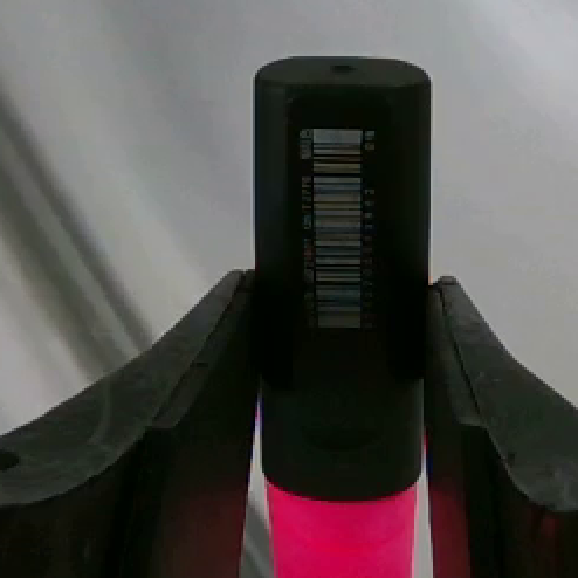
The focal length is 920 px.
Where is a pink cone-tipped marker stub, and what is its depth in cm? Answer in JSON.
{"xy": [345, 555], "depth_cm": 15.8}
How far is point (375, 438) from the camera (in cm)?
14.4
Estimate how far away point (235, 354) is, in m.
0.107
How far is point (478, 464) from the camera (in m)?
0.076
